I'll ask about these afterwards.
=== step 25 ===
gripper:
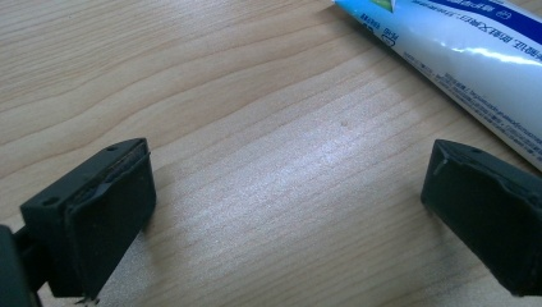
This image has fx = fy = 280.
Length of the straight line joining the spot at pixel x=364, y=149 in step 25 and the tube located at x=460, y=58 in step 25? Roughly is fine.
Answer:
~46 millimetres
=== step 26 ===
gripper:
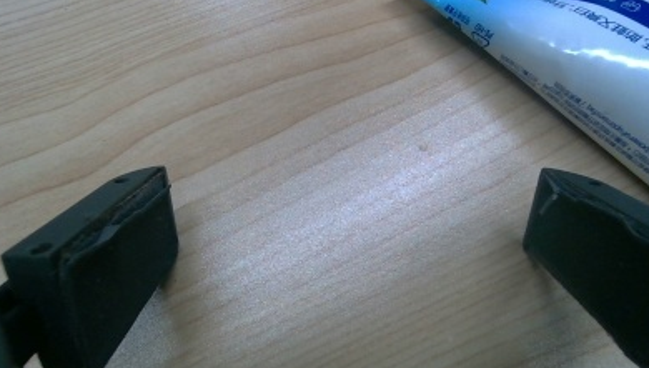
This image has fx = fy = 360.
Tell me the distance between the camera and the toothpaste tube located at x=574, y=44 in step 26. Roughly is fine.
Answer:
~98 millimetres
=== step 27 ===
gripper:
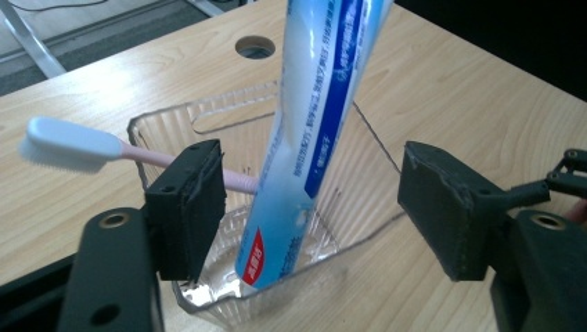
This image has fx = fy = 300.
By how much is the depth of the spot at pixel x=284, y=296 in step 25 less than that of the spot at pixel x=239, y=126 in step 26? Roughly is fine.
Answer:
25 millimetres
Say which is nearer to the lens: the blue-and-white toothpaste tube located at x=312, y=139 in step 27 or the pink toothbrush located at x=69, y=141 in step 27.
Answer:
the pink toothbrush
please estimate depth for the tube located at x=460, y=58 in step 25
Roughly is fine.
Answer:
~99 millimetres
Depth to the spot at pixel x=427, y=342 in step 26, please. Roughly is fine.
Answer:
~89 millimetres
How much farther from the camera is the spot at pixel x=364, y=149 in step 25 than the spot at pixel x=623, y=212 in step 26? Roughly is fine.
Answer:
47 millimetres
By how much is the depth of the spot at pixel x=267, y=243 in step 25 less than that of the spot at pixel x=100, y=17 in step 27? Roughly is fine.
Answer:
1254 millimetres
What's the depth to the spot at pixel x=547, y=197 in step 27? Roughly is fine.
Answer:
~238 millimetres
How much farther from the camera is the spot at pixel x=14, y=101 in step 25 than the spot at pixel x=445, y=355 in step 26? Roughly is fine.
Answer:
23 millimetres
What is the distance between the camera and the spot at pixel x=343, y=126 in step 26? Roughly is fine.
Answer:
~113 millimetres
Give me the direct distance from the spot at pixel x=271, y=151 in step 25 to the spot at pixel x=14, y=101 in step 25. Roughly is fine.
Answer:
~106 millimetres
